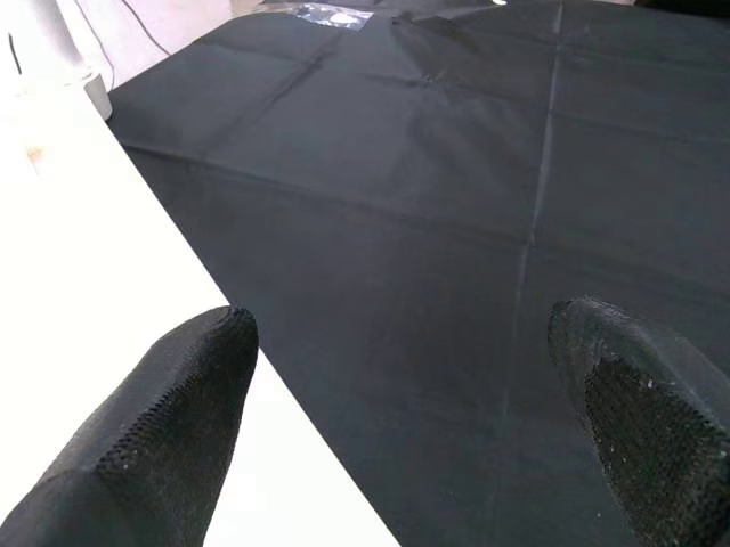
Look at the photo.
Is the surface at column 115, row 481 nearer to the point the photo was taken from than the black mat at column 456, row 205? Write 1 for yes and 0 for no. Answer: 1
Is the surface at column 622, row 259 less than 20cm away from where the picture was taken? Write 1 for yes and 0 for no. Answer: 0
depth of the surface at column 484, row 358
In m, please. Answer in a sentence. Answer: Measured from the camera, the surface at column 484, row 358 is 0.235m away.
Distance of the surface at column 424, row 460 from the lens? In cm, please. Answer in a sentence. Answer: The surface at column 424, row 460 appears at a camera distance of 19.8cm.
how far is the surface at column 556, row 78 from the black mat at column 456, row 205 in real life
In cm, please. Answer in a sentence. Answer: Measured in 3D, the distance from the black mat at column 456, row 205 to the surface at column 556, row 78 is 23.7cm.
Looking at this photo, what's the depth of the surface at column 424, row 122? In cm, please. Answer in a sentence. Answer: The surface at column 424, row 122 is at a depth of 39.4cm.
